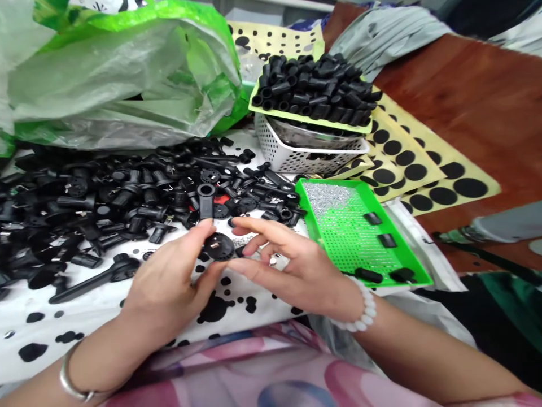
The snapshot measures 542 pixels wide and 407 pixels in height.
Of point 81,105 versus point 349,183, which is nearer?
point 81,105

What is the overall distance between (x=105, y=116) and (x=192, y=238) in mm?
272

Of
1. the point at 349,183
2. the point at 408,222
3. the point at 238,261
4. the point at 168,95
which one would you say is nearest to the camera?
the point at 238,261

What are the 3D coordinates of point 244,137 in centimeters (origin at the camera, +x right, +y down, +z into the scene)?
(-7.2, -22.7, 44.9)

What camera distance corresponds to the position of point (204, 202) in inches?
10.83

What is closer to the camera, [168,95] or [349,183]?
[168,95]

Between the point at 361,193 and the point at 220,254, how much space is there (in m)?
0.35

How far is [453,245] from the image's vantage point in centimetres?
32.6

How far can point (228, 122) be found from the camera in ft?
1.27

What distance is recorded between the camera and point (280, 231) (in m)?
0.16

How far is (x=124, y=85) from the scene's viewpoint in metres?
0.17

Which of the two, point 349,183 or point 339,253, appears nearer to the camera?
point 339,253

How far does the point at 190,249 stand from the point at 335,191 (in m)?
0.34

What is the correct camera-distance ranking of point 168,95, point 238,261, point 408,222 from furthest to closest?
point 408,222
point 168,95
point 238,261

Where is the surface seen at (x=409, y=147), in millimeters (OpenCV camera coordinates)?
(230, -128, 347)

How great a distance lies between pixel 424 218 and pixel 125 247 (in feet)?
1.61

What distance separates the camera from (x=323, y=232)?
1.075ft

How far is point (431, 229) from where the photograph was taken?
34.9 cm

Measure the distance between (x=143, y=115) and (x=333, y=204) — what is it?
1.381 ft

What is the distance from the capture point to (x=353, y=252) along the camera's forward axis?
1.052 feet

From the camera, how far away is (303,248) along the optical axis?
0.15 meters

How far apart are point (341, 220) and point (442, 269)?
0.17 m

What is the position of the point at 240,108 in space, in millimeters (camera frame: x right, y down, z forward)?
(-70, -281, 382)
